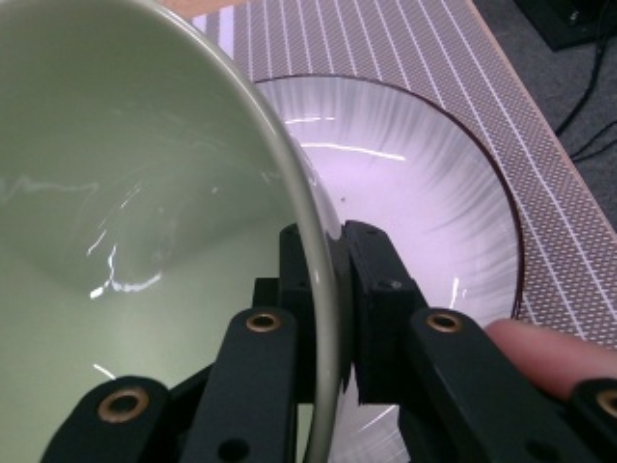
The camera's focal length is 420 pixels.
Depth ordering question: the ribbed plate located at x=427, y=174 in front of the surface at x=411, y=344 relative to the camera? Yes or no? No
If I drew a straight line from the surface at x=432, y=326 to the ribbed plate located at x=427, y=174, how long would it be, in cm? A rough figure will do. Approximately 12 cm
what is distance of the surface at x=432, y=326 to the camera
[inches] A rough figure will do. Approximately 3 in
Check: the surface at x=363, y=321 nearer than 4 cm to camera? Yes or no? No
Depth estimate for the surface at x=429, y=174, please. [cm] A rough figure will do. Approximately 18 cm
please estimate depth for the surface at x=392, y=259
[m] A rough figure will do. Approximately 0.09 m
